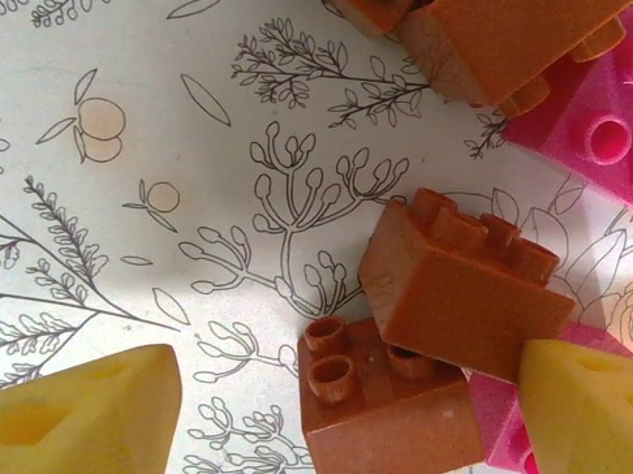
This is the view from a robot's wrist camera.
If the robot picked up the pink brick at (631,116), it would carry it to the orange-brown brick at (453,281) by moving it to the left in the frame.
In image terms, the vertical direction the pink brick at (631,116) must move to reach the orange-brown brick at (453,281) is down.
